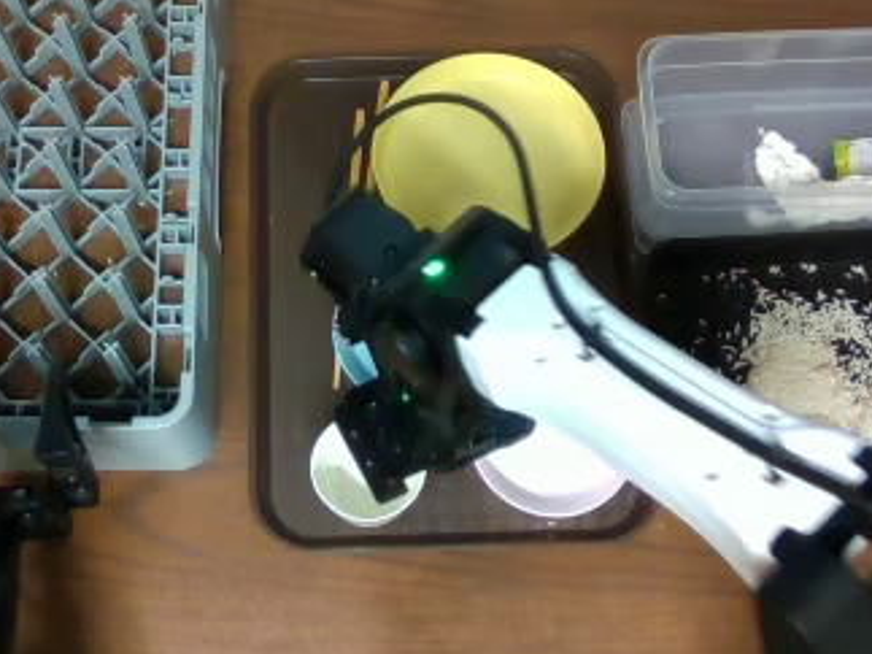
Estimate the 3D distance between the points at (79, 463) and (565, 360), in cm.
30.9
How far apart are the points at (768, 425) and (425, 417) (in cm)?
25.5
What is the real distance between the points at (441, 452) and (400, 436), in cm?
2.6
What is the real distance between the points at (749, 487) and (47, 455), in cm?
39.5
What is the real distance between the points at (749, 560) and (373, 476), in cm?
31.5
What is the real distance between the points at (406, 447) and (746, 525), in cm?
29.9
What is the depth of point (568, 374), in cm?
52.8
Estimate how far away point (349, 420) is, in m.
0.77
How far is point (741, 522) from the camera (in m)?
0.46
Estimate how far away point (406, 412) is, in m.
0.72
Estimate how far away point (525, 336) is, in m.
0.55
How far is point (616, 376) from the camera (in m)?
0.52
